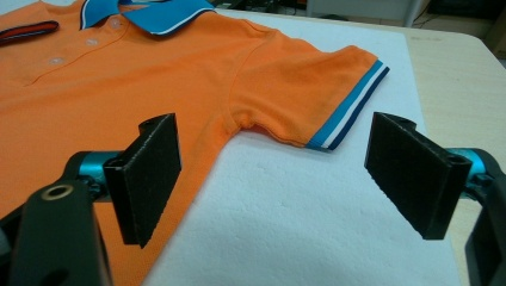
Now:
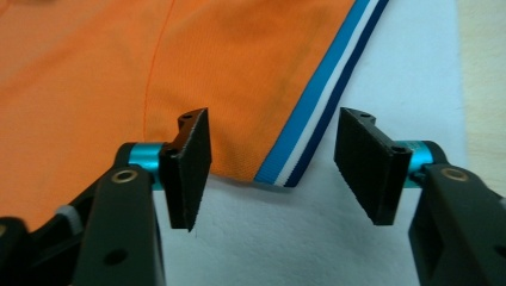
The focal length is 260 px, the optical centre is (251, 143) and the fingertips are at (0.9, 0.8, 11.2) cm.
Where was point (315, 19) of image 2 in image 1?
[340, 79]
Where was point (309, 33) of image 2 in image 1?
[337, 85]
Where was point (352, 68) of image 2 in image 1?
[363, 105]
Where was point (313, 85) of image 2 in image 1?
[342, 106]
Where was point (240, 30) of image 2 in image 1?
[294, 77]
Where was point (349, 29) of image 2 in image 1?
[360, 86]
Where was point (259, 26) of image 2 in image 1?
[306, 77]
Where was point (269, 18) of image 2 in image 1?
[312, 74]
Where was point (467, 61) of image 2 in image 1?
[426, 115]
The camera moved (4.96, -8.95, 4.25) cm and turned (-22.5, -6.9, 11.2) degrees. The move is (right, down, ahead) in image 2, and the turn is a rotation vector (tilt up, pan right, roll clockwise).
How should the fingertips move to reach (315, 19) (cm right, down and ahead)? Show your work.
In image 1: (340, 79)
Lens distortion: small
Corrected for the turn = (340, 79) rotated by (22.5, 6.9, -11.2) degrees = (372, -82)
Shift in y = -82 - 19 = -101 px
Pixels from centre = -82 - 143 = -225 px
Depth = (focal length · move down - pixels from centre · move ahead) / shift = (260 · (-8.95) - (-225) · 4.25) / (-101) = (-2327 - (-956.25)) / (-101) = -1370.75 / (-101) = 13.6 cm
Right of the camera = (x - centre x) · depth / focal length = (315 - 251) · 13.6 / 260 = 3.3 cm
Down from the camera = (y - centre y) · depth / focal length = (19 - 143) · 13.6 / 260 = -6.5 cm
From the fingertips = (right, down, depth) - fingertips = (3.3, -6.5, 13.6) - (0.9, 0.8, 11.2) = (2.4, -7.3, 2.4) cm
Would the fingertips close on that exact spot? no
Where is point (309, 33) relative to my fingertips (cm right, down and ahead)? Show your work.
In image 1: (337, 85)
Lens distortion: small
Corrected for the turn = (337, 85) rotated by (22.5, 6.9, -11.2) degrees = (368, -72)
Shift in y = -72 - 33 = -105 px
Pixels from centre = -72 - 143 = -215 px
Depth = (focal length · move down - pixels from centre · move ahead) / shift = (260 · (-8.95) - (-215) · 4.25) / (-105) = (-2327 - (-913.75)) / (-105) = -1413.25 / (-105) = 13.5 cm
Right of the camera = (x - centre x) · depth / focal length = (309 - 251) · 13.5 / 260 = 3.0 cm
Down from the camera = (y - centre y) · depth / focal length = (33 - 143) · 13.5 / 260 = -5.7 cm
From the fingertips = (right, down, depth) - fingertips = (3.0, -5.7, 13.5) - (0.9, 0.8, 11.2) = (2.1, -6.5, 2.3) cm
Would the fingertips close on that exact spot? no
